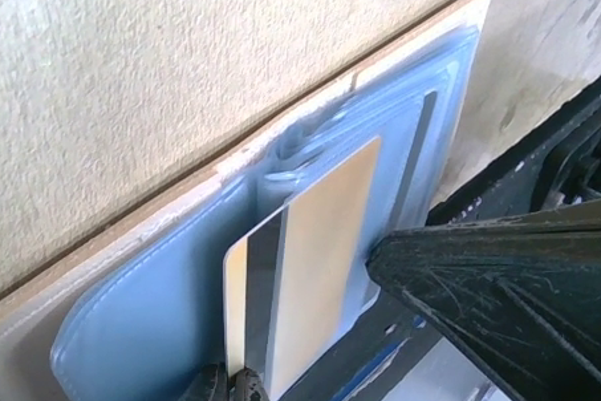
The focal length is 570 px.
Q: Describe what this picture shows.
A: A black gripper is close to a gold card with a dark stripe, which rests on a light blue plastic holder against a pale textured surface.
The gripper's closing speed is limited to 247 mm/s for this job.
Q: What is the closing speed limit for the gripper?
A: 247 mm/s
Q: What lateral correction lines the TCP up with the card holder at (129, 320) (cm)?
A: 2 cm left.
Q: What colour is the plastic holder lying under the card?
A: Light blue
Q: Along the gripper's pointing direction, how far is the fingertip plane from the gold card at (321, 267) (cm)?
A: 3 cm.
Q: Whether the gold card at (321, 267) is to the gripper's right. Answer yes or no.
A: Yes.
